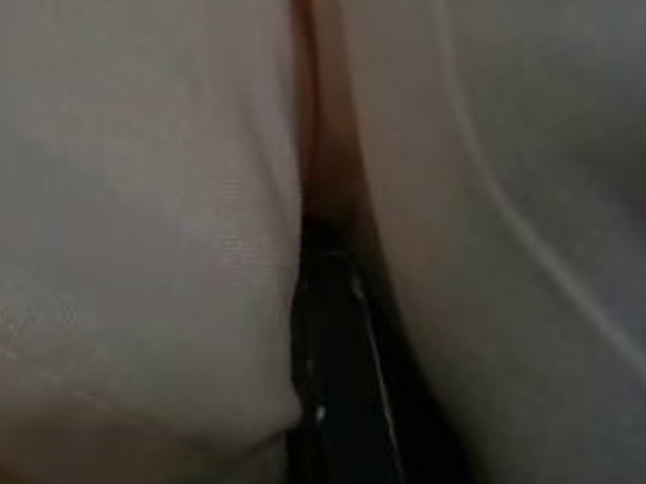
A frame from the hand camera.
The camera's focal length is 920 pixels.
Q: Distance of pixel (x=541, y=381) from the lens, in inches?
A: 2.7 in
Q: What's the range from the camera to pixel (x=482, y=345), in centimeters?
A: 7.1 cm
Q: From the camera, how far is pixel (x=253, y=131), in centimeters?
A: 7.6 cm
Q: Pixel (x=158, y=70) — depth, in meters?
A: 0.074 m
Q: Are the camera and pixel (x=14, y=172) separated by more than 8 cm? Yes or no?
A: no
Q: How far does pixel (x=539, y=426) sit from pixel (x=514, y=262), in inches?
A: 0.5 in
